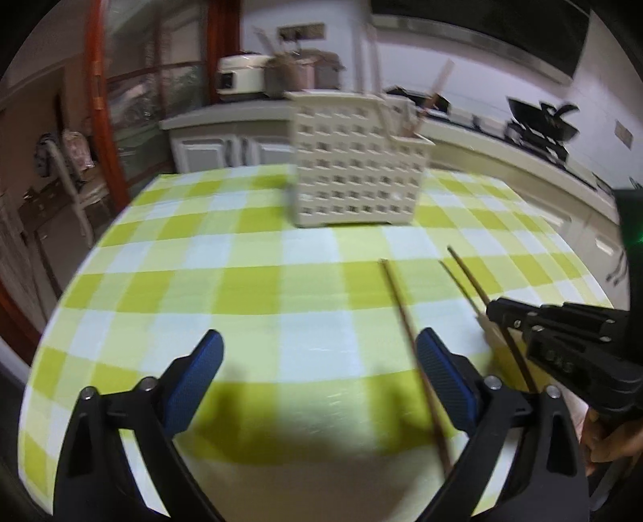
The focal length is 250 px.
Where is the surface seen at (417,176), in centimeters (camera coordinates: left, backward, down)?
(-10.5, -24.4, -9.6)

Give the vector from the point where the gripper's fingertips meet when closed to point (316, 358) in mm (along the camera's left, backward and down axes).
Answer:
(3, -34, 31)

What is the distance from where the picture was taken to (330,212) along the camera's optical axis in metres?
0.268

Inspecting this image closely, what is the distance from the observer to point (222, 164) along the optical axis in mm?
792

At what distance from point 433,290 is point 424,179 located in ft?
0.930

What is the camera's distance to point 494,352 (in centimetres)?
15.9

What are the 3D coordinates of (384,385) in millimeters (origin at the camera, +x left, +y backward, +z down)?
(-43, -148, 81)

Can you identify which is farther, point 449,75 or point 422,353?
point 449,75

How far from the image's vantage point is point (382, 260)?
24.1cm

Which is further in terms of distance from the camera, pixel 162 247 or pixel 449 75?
pixel 449 75

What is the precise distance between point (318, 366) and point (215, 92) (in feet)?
4.696

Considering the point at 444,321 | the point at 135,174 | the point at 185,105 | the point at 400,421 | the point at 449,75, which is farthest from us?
the point at 185,105

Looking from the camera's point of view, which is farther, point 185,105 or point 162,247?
point 185,105

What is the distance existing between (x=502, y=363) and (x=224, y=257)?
0.278 meters

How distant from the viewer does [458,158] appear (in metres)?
0.493

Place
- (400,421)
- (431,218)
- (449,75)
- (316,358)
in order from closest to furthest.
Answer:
(400,421), (316,358), (431,218), (449,75)

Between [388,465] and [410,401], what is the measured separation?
1.83 inches

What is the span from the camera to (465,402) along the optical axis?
0.211 feet

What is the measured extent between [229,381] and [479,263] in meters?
0.273

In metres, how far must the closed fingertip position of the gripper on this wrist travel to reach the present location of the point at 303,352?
0.048

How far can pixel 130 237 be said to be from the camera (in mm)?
271

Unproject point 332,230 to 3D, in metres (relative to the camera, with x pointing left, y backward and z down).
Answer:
(-0.013, -0.278, -0.038)

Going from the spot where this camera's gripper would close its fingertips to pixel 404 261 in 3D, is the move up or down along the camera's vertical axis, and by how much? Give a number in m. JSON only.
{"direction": "up", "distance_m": 0.038}

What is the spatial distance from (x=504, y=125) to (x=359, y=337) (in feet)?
3.862

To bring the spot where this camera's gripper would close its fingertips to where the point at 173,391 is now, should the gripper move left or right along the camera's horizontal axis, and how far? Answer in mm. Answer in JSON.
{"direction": "left", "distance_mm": 51}

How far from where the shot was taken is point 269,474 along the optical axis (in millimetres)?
103

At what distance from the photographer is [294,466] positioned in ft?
0.353
